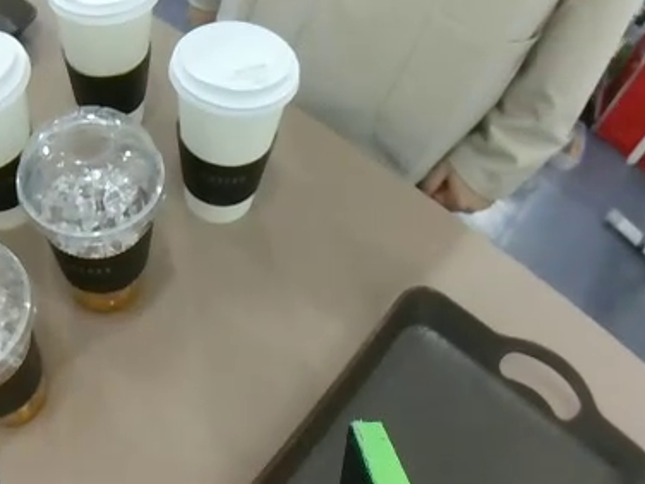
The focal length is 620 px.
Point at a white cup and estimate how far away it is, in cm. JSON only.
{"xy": [232, 71], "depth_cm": 40.2}
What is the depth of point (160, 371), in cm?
46.6
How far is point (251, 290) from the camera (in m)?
0.509
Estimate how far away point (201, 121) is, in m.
0.423
